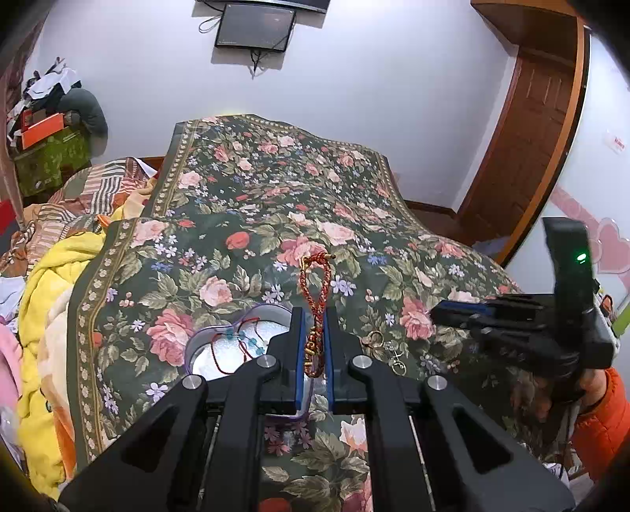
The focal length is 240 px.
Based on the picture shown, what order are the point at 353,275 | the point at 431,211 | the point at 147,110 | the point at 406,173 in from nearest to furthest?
the point at 353,275 → the point at 147,110 → the point at 406,173 → the point at 431,211

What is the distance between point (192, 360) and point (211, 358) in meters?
0.017

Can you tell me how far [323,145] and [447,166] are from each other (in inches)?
65.27

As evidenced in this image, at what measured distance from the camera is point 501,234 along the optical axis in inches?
62.44

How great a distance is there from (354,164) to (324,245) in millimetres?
575

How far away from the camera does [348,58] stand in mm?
1119

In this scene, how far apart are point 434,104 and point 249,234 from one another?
73.75 inches

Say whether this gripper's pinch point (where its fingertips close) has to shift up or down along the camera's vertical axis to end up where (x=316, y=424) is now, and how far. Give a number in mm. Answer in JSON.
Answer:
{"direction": "down", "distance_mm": 103}

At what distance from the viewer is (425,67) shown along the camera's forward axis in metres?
1.202

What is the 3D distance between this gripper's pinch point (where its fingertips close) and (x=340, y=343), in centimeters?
4.1

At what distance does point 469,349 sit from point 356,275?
0.164 m

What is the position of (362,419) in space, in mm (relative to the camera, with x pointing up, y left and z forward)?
(-141, -40, 168)

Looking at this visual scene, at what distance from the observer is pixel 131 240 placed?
0.828 feet

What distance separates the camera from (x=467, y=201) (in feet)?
6.528

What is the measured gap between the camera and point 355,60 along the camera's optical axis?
3.712 ft

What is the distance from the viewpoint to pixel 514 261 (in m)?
1.028

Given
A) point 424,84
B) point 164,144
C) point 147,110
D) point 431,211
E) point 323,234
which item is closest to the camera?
point 323,234

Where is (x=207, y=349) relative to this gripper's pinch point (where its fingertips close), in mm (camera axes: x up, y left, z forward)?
(-39, 83, 33)

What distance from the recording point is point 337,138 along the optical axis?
150.3 centimetres

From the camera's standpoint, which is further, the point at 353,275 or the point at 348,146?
the point at 348,146

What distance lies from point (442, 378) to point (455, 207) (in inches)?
101.14

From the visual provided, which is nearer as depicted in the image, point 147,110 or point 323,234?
point 323,234

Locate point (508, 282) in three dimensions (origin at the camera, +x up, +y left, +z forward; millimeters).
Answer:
(-49, -327, 313)

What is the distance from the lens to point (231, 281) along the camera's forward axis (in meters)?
0.242

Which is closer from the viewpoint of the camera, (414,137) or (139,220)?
(139,220)

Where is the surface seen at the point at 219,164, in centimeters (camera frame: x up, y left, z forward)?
(22.4, 24.0, 54.1)

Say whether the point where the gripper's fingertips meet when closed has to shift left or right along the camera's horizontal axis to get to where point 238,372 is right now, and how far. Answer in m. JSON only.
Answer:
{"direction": "left", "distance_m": 0.026}
